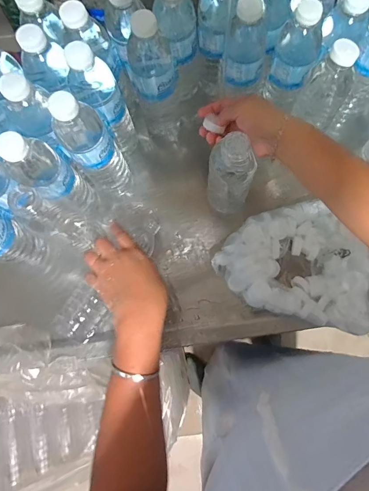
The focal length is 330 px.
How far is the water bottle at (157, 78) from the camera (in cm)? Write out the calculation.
Edges: (132, 14), (177, 147)
True size: about 21.0 cm
Size in the image = sqrt((177 - 132)^2 + (147 - 14)^2) = 140 px
Distance = focal length * true size / size in the image = 330 * 21.0 / 140 = 49.5 cm
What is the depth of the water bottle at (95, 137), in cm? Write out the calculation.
Edges: (55, 91), (128, 196)
True size: about 17.9 cm
Size in the image = sqrt((128 - 55)^2 + (196 - 91)^2) = 128 px
Distance = focal length * true size / size in the image = 330 * 17.9 / 128 = 46.1 cm
